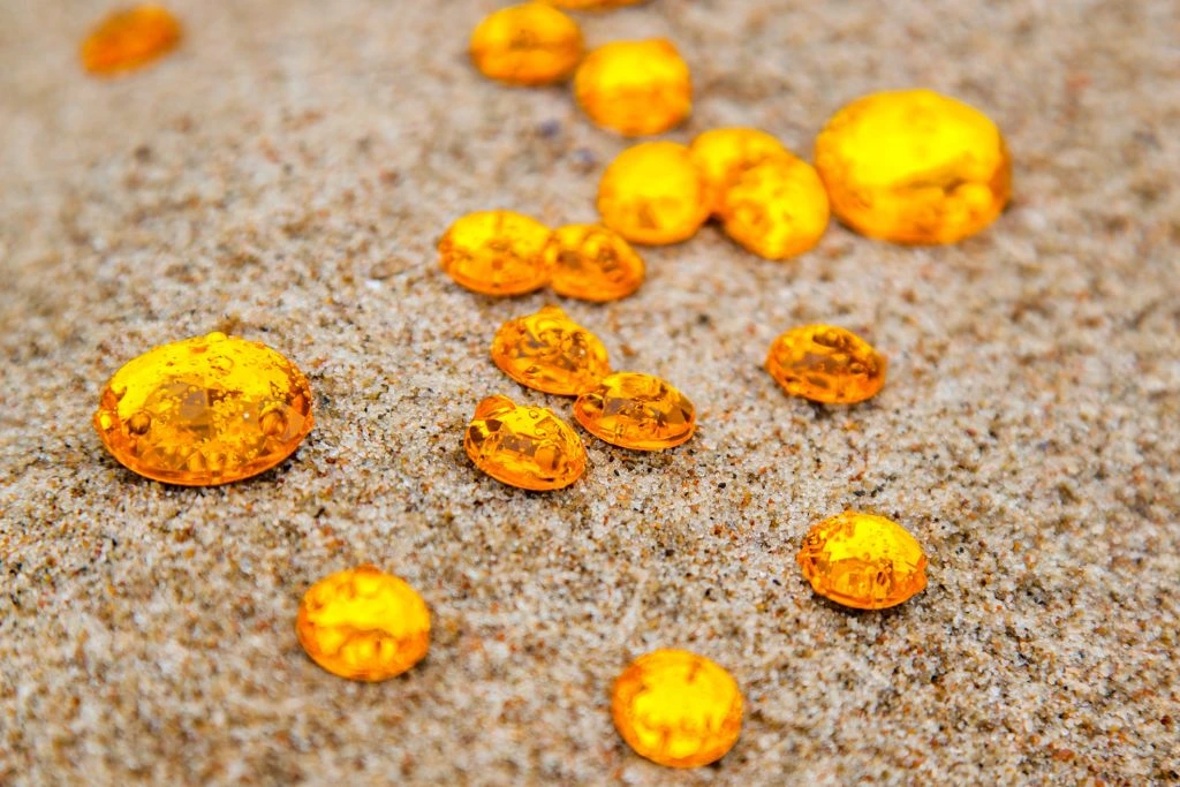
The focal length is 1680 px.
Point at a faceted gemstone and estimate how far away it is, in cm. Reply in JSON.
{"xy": [205, 410], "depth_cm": 15.4}
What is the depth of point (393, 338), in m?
0.175
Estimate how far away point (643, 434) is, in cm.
16.3
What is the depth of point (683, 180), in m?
0.187
